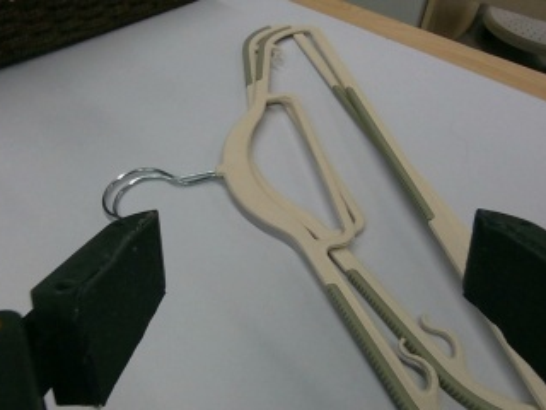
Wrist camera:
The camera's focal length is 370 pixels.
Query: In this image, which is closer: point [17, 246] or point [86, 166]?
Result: point [17, 246]
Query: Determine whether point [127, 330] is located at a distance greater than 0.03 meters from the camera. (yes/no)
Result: yes
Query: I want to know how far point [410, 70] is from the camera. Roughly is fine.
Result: 0.36 meters
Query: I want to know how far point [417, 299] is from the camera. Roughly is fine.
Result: 0.20 meters
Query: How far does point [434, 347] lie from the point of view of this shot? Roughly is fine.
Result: 0.18 meters
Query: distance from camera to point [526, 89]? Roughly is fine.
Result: 0.38 meters
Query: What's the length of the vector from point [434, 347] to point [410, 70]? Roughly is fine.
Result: 0.27 meters
